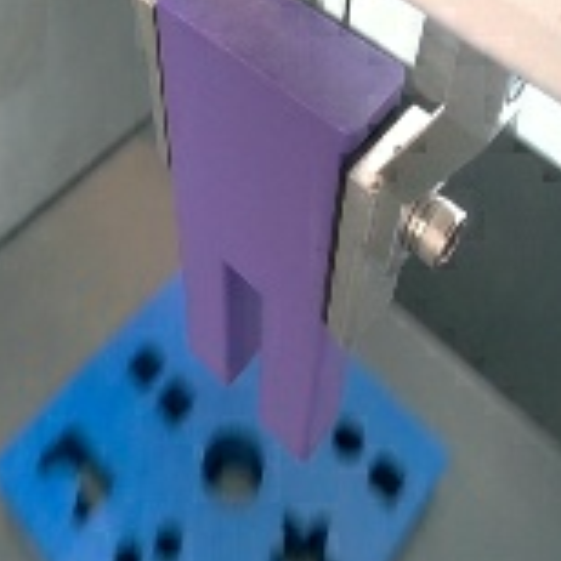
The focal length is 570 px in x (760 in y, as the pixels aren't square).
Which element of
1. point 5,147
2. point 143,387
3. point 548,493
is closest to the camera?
point 143,387

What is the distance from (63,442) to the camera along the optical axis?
1.283 feet

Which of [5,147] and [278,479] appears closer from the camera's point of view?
[278,479]

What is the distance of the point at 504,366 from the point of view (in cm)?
47.4

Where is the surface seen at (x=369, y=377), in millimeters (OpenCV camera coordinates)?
(66, 54, 426)

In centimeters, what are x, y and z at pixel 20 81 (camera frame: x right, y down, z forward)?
(-25.2, -14.4, 54.1)

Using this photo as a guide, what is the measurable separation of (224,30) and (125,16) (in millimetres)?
543

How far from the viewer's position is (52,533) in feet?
1.147

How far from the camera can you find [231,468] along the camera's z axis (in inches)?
16.95

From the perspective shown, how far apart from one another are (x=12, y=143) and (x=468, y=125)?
529mm

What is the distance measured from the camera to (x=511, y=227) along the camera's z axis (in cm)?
43.2

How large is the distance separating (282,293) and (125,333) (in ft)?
1.018

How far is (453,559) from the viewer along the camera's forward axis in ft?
1.364

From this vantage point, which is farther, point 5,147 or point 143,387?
point 5,147

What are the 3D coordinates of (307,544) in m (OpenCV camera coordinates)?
(0.019, 0.137, 0.386)

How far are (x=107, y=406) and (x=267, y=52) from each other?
0.321 meters

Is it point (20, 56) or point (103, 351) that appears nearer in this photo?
point (103, 351)

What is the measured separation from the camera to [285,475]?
383 millimetres

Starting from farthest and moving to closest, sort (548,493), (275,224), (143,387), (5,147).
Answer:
(5,147) → (548,493) → (143,387) → (275,224)

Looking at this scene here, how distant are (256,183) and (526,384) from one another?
400mm

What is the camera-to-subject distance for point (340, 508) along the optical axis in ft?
1.230

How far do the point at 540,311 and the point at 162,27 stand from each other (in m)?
0.385

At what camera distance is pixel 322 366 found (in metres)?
0.152
